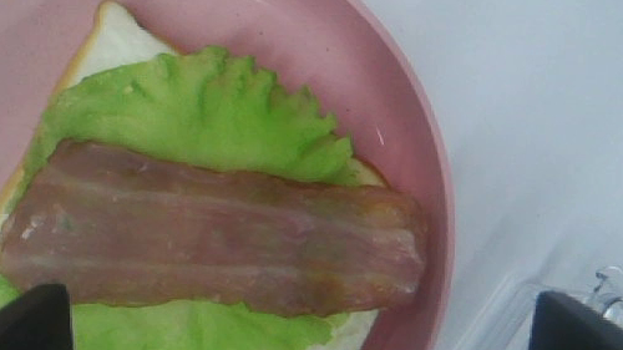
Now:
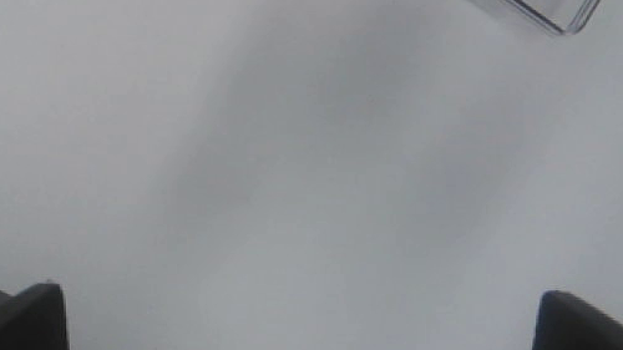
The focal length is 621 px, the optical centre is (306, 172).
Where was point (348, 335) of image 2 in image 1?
out of view
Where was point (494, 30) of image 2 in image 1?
out of view
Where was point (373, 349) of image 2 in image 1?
out of view
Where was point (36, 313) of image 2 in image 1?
on the gripper
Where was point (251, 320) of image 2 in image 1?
out of view
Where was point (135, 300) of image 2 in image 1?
out of view
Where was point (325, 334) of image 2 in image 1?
out of view
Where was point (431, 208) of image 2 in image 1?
out of view
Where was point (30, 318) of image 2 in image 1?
on the gripper
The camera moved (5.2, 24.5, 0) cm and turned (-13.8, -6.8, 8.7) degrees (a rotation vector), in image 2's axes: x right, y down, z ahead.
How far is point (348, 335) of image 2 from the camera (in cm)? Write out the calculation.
In image 1: out of view, so can't triangulate
Estimated depth ~ 34.2 cm
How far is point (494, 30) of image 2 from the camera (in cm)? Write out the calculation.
In image 1: out of view, so can't triangulate
Estimated depth ~ 31.9 cm
